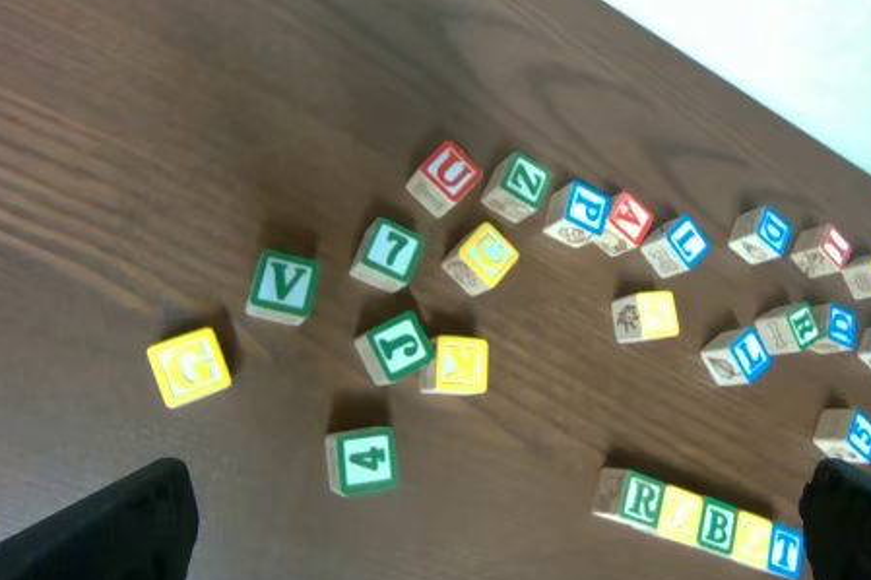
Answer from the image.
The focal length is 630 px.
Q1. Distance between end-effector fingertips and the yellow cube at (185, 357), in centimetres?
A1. 24.9

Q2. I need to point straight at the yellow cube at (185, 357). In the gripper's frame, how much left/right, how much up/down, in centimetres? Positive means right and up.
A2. [-14.6, -9.5]

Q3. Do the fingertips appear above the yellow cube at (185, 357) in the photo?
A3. no

